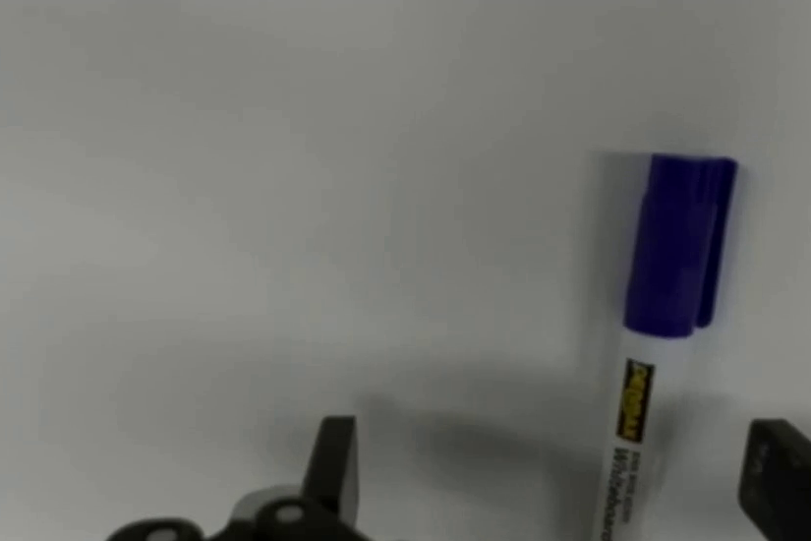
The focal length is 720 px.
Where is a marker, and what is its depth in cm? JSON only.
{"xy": [671, 293], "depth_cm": 15.7}
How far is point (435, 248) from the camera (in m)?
0.169
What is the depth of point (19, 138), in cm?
16.5
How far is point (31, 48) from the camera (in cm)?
15.8
